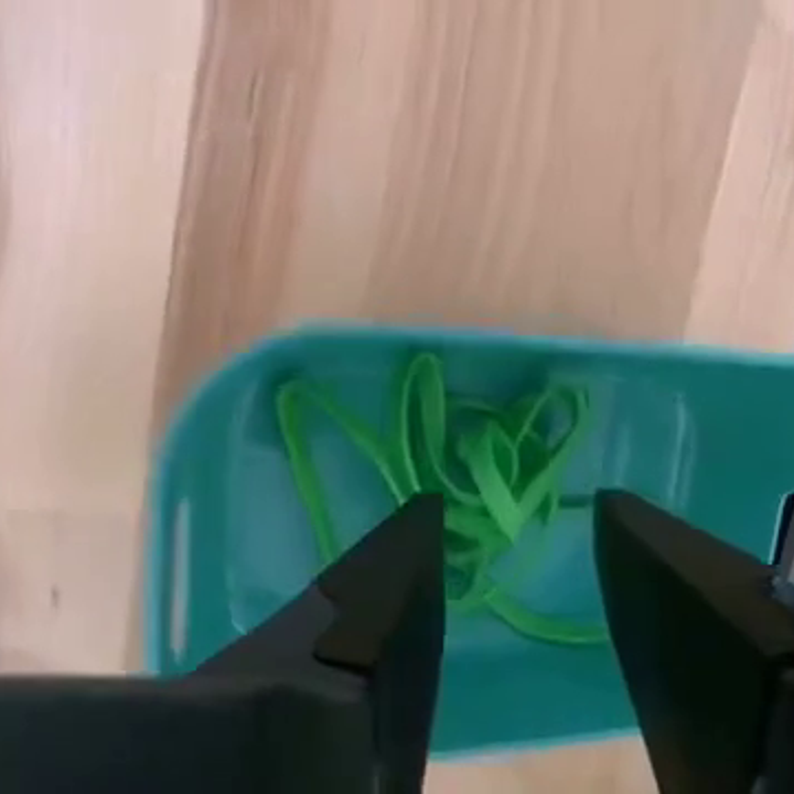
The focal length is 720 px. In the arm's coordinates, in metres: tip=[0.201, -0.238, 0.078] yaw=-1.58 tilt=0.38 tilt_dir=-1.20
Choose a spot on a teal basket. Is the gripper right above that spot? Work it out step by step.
Teal basket: at (731, 417)
Where the gripper would land: (390, 426)
Offset right in the picture ≈ 0.091 m
Offset up in the picture ≈ -0.003 m
Picture right, in the arm's axes = (cos(yaw), sin(yaw)) = (cos(-1.58), sin(-1.58)) = (-0.009, -1.000)
Picture up, in the arm's axes = (-sin(yaw), cos(yaw)) = (1.000, -0.009)
Move = offset right * picture right + offset up * picture up = 0.091 * (-0.009, -1.000) + (-0.003) * (1.000, -0.009) = (-0.004, -0.091) m
Goal = tip + move = (0.201, -0.238) + (-0.004, -0.091) = (0.197, -0.329) m
Length of the move = sqrt((-0.004)^2 + (-0.091)^2) = 0.091 m
Lined up (within 0.02 m)? 0.091 >= 0.02, so no
